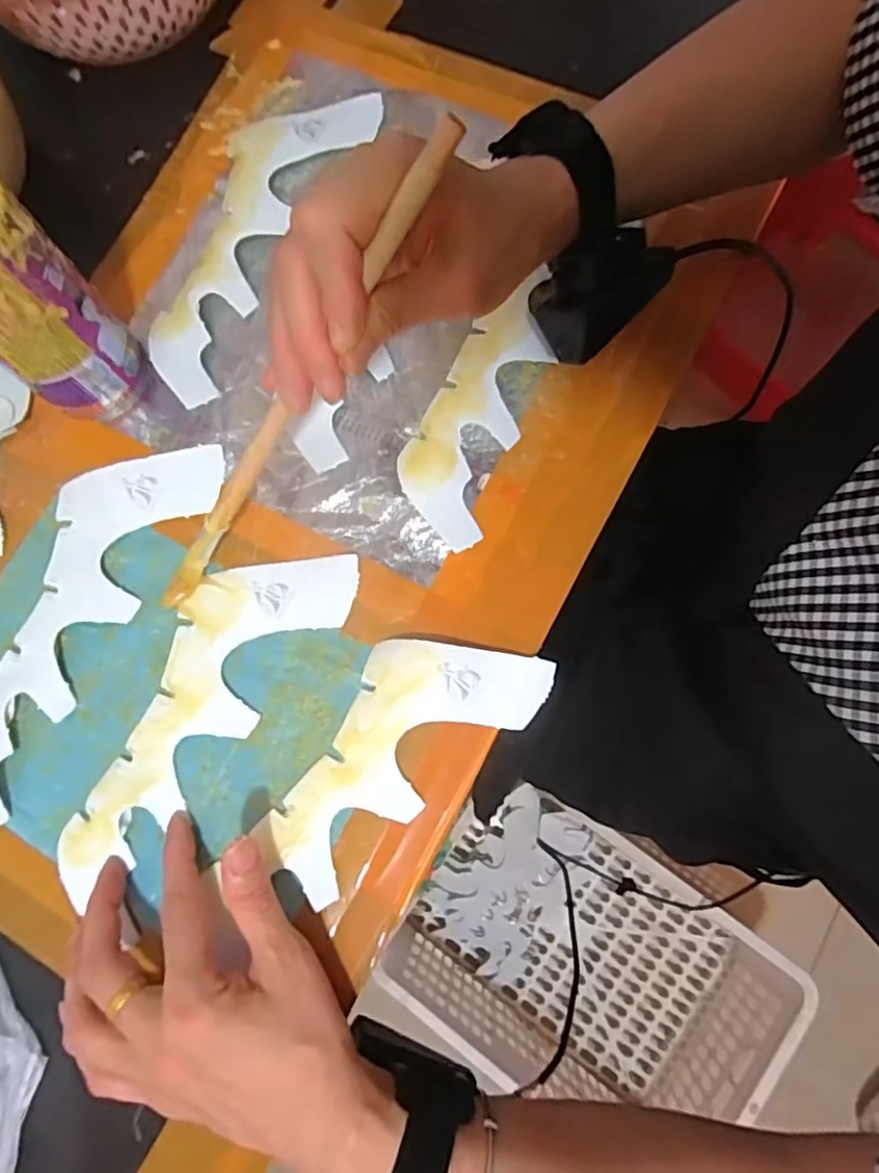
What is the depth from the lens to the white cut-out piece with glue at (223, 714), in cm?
33.2
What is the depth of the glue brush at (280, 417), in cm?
27.1
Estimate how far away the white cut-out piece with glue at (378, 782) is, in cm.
32.0
